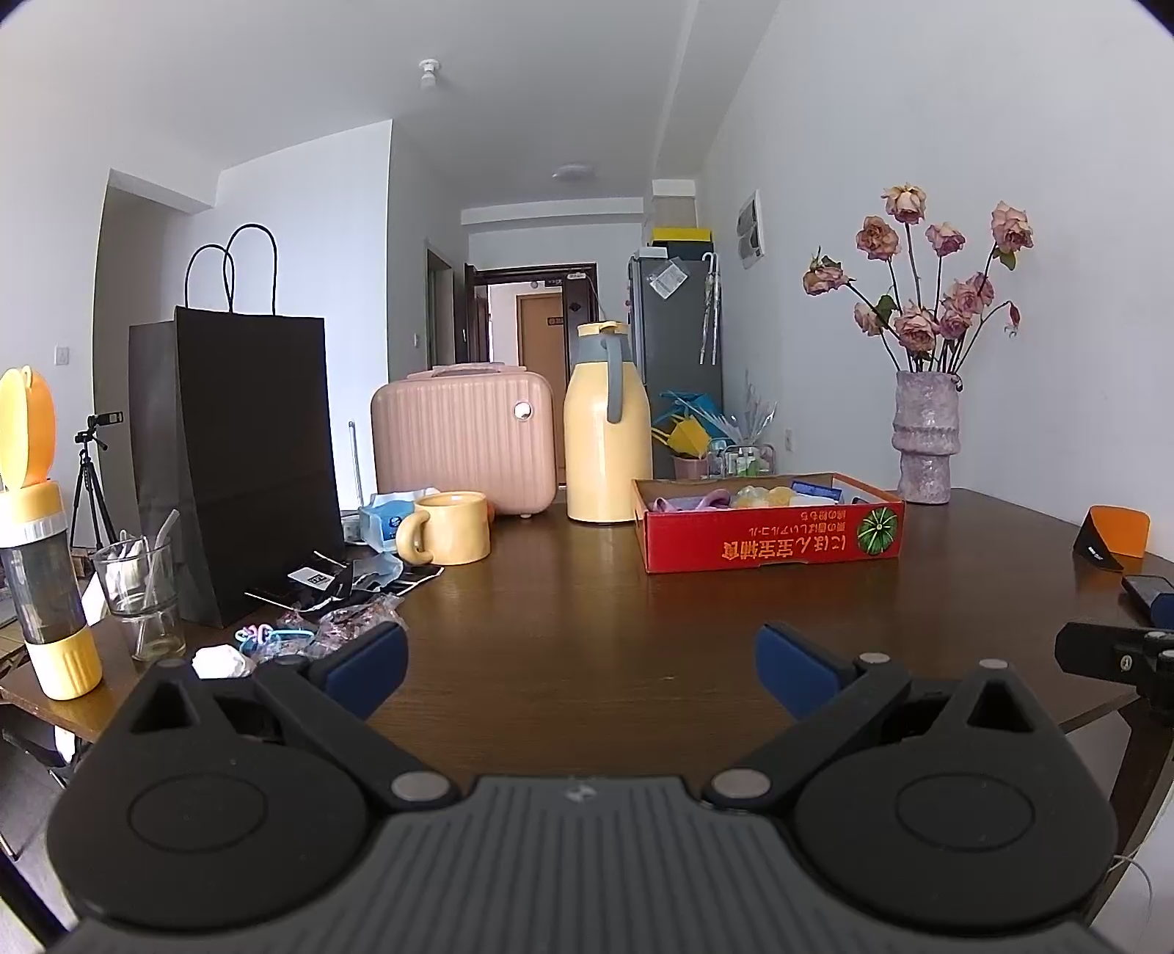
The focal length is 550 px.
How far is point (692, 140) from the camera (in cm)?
301.5
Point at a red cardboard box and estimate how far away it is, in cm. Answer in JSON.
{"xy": [862, 528], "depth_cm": 59.4}
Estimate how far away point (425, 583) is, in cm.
61.1
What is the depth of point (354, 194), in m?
2.76
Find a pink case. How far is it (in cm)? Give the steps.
Pixel: (458, 425)
Endpoints: (374, 446), (553, 436)
Apparent size = sqrt((553 - 374)^2 + (446 - 436)^2) = 179 px
Actual size ≈ 30.0 cm
Distance = focal length * actual size / apparent size = 550 * 30.0 / 179 = 92.2 cm
